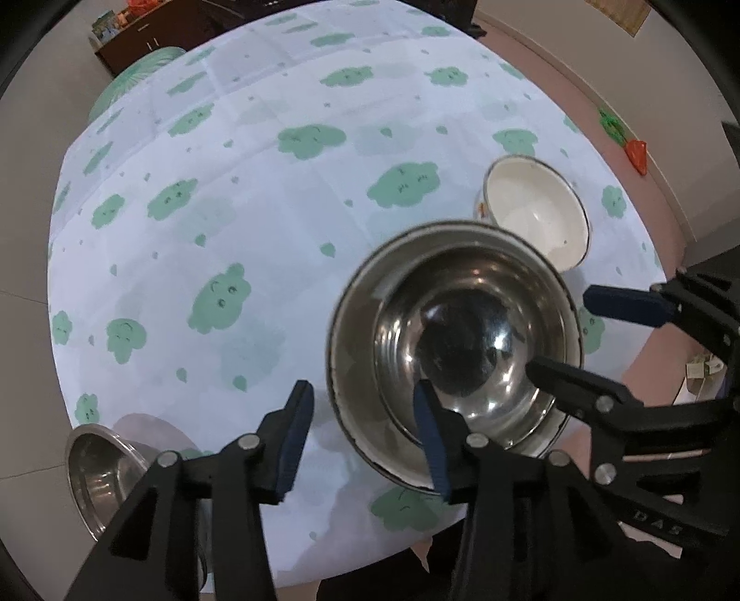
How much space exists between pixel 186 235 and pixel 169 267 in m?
0.034

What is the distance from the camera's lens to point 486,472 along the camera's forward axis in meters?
0.063

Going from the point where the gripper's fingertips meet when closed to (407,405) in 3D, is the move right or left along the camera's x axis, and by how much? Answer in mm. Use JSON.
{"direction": "right", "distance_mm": 27}

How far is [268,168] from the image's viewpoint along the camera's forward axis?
0.230m

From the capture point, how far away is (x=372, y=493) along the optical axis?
0.188 metres

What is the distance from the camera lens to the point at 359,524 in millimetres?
181

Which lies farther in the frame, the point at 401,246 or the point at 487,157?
the point at 487,157

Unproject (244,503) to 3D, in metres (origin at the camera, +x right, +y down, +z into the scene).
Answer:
(-0.028, 0.045, 0.053)

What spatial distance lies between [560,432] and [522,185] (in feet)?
0.701

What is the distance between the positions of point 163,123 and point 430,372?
1.441ft

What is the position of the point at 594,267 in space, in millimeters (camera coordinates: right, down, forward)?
(239, -50, 216)

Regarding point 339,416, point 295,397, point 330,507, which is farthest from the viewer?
point 330,507

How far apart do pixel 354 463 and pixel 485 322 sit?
13.9cm

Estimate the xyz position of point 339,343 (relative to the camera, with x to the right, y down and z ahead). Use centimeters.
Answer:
(-1.2, 1.4, 14.5)

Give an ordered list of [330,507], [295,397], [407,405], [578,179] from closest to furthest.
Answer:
1. [295,397]
2. [407,405]
3. [330,507]
4. [578,179]

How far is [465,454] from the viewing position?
7.3 cm

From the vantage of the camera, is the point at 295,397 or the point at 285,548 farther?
the point at 285,548

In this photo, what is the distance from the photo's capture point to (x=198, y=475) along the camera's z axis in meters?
0.065

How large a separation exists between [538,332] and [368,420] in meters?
0.121

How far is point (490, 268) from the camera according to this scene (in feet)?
0.527

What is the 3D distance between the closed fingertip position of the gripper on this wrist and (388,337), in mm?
40

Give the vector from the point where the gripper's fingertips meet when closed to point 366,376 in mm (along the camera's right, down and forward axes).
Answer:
(3, -2, 21)

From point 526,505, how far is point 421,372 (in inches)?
4.30

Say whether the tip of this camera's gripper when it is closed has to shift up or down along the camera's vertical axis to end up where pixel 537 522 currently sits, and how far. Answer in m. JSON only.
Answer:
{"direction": "down", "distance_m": 0.022}

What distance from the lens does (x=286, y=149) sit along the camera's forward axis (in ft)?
0.765

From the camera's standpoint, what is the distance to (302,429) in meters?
0.101

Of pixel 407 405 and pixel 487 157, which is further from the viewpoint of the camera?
pixel 487 157
